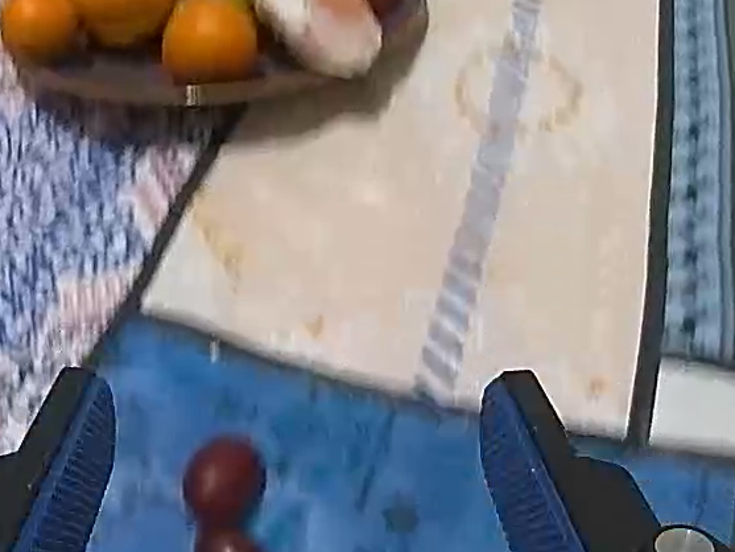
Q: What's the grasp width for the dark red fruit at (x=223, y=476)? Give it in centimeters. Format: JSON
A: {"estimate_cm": 2.2}
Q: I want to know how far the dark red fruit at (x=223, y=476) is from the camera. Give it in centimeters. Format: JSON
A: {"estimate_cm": 21.2}
